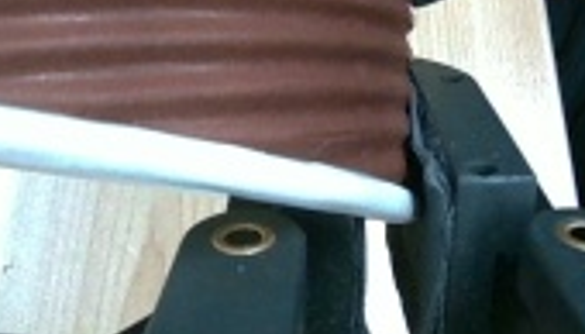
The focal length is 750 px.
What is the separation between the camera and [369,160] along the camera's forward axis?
0.271 feet

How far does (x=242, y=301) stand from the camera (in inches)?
2.61

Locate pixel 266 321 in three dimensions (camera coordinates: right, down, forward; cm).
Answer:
(-0.2, 1.3, 6.3)

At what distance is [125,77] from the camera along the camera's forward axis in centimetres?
6.6

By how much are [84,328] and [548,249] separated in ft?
0.503

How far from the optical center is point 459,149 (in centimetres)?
8.3

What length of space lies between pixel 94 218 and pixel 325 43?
0.147 meters

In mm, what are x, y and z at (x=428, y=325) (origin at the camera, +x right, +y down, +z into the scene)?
(16, 18, 87)

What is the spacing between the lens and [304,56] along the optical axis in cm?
7.5

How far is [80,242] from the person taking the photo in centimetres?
20.7

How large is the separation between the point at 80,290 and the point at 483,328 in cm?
14.1

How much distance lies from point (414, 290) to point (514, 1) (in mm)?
173

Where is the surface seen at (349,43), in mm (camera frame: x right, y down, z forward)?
(6, -13, 79)

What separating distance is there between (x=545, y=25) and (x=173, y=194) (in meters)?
0.129

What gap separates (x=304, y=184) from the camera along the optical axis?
7.4 cm

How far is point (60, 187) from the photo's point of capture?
0.696 feet

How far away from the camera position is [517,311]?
0.262 feet
